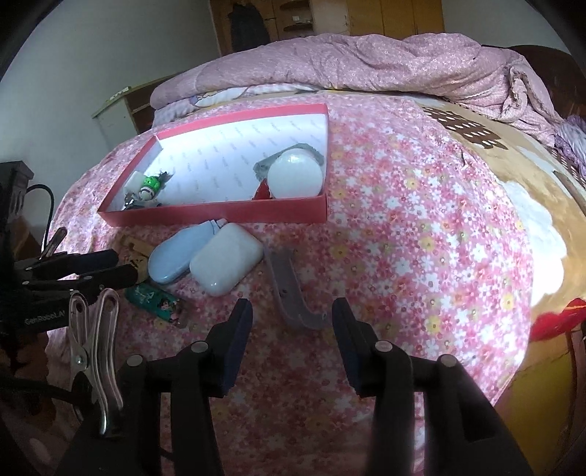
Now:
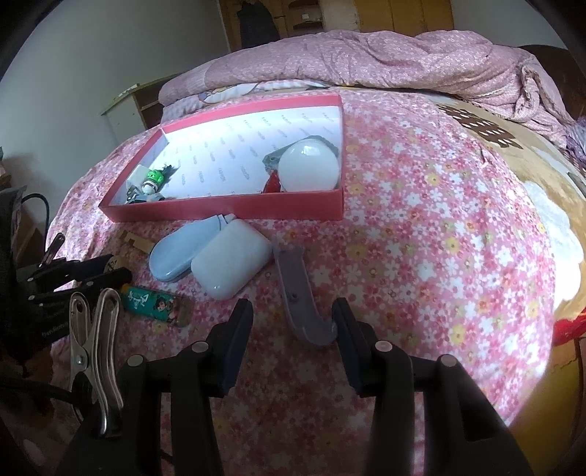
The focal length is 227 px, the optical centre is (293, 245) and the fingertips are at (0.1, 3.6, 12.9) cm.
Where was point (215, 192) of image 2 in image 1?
[210, 199]
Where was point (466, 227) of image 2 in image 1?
[442, 227]
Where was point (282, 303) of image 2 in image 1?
[274, 299]
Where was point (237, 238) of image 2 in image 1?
[232, 240]
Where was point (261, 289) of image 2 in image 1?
[254, 286]
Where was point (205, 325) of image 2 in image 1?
[204, 321]
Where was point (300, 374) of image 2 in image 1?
[291, 362]
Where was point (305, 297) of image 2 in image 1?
[293, 292]
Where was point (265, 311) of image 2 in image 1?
[258, 306]
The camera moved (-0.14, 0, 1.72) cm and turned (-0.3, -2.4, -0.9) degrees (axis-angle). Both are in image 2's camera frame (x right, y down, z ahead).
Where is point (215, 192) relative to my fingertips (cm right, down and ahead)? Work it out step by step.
Match in image 1: (210, 199)
Lens distortion: small
Corrected for the turn = (210, 199) rotated by (0.3, 2.4, 0.9) degrees = (221, 197)
Parallax in x = 221 - 215 = 6 px, too small to triangulate
Estimated depth ≈ 20.7 cm
Right of the camera ≈ -7.5 cm
Down from the camera ≈ -5.2 cm
Offset = (right, down, depth) - fingertips = (-7.5, -5.2, 20.7) - (0.1, 3.6, 12.9) = (-7.6, -8.8, 7.8) cm
Between the fingers? no
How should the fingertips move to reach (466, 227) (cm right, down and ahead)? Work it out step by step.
Match in image 1: (442, 227)
Lens distortion: too large to triangulate
Estimated depth ≈ 13.1 cm
Right of the camera ≈ 12.9 cm
Down from the camera ≈ -1.4 cm
Offset = (right, down, depth) - fingertips = (12.9, -1.4, 13.1) - (0.1, 3.6, 12.9) = (12.8, -5.0, 0.2) cm
Between the fingers? no
